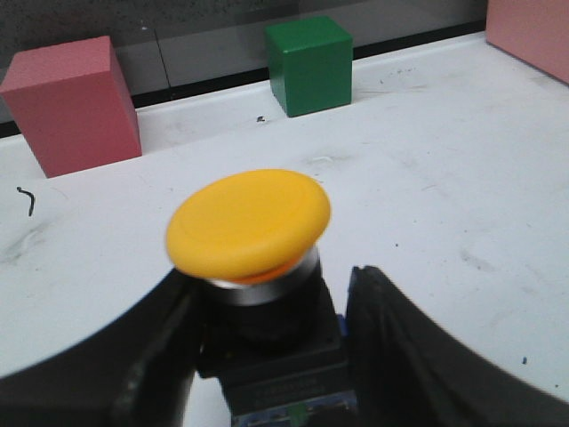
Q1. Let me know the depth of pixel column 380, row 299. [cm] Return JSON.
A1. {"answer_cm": 9.6}

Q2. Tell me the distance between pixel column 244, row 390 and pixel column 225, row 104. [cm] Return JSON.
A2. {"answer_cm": 25.2}

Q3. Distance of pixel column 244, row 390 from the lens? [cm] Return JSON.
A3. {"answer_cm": 10.8}

